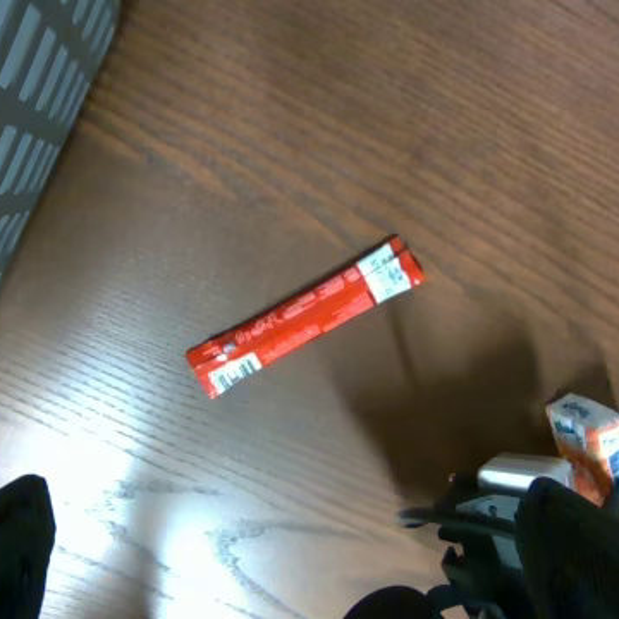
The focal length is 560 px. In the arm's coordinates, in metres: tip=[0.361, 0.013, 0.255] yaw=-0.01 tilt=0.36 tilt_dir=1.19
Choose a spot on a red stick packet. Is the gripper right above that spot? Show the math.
Red stick packet: pixel (377, 275)
Where the gripper would land: (223, 311)
Offset right in the image ≈ 0.097 m
Offset up in the image ≈ 0.023 m
Image right, in the arm's axes = (cos(yaw), sin(yaw)) = (cos(-0.01), sin(-0.01)) = (1.000, -0.010)
Image up, in the arm's axes = (-sin(yaw), cos(yaw)) = (0.010, 1.000)
Move = offset right × image right + offset up × image up = 0.097 × (1.000, -0.010) + 0.023 × (0.010, 1.000) = (0.097, 0.022) m
Goal = tip + move = (0.361, 0.013) + (0.097, 0.022) = (0.458, 0.035) m
Length of the move = √(0.097² + 0.022²) = 0.099 m
Lined up (within 0.02 m)? 0.099 ≥ 0.02, so no
